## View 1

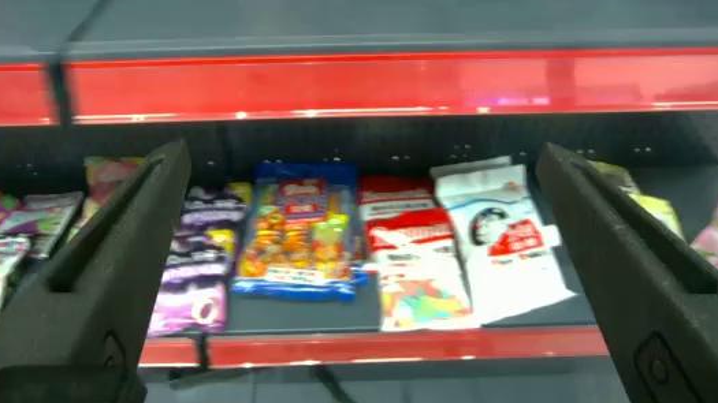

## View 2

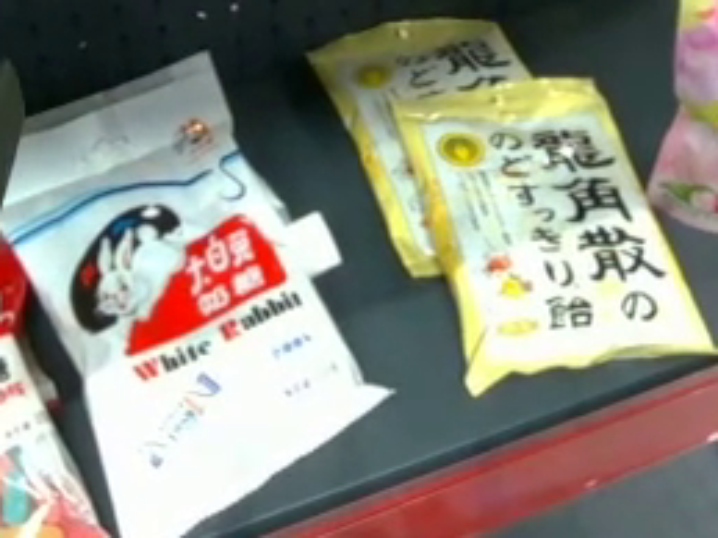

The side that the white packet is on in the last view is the left.
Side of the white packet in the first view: right.
